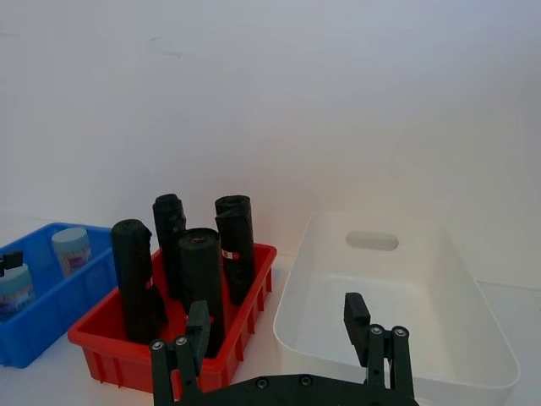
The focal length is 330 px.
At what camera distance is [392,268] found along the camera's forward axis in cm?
52.5

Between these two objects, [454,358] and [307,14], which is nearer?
[454,358]

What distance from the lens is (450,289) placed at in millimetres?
421

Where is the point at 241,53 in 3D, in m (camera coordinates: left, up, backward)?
(0.043, 0.232, -0.515)

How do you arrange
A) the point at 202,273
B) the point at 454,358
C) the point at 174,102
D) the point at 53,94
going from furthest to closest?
the point at 53,94 → the point at 174,102 → the point at 454,358 → the point at 202,273

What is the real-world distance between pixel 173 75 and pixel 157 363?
0.525m

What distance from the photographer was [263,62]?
511mm

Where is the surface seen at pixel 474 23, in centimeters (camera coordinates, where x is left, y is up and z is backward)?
(-26.0, 22.8, -41.8)

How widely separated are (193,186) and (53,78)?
0.332 m

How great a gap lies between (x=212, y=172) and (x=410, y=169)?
335mm

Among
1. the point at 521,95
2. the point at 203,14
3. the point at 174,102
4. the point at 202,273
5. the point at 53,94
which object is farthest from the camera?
the point at 53,94

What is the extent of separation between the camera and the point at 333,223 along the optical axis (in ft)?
1.745

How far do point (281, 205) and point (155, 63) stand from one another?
12.69 inches

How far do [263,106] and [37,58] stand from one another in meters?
0.440

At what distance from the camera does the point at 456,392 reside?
0.794 ft

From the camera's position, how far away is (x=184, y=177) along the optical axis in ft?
2.064

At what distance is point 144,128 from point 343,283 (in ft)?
1.467

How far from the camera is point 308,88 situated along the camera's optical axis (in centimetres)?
50.7

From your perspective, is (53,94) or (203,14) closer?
(203,14)

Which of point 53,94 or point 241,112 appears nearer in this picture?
point 241,112

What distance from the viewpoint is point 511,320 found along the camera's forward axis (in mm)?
469

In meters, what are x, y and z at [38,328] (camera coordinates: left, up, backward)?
(0.281, -0.152, -0.401)

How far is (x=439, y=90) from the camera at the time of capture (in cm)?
45.7
